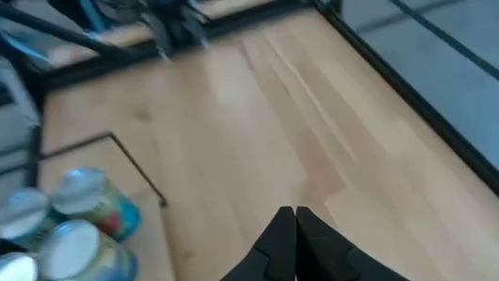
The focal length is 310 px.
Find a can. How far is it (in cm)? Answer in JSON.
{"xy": [89, 199], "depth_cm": 37.2}
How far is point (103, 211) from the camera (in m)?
0.383
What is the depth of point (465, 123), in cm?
160.0
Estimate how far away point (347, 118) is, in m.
0.583
